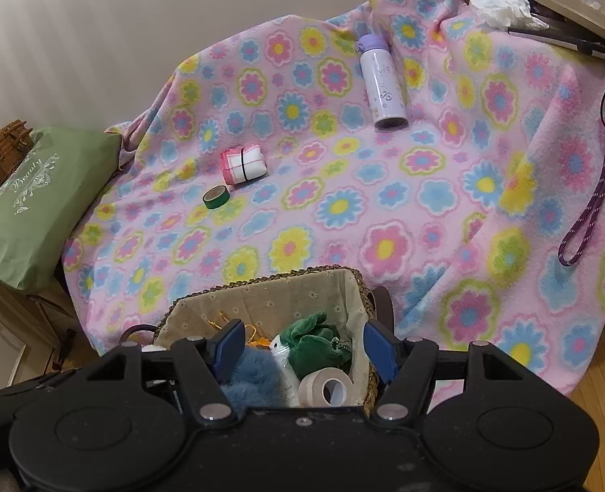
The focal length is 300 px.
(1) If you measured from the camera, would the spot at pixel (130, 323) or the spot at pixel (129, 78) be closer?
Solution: The spot at pixel (130, 323).
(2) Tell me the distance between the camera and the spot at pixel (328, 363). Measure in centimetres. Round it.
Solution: 25 cm.
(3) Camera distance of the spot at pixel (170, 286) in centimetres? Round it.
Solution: 39 cm.
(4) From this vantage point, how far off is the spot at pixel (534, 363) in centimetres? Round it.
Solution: 22 cm.
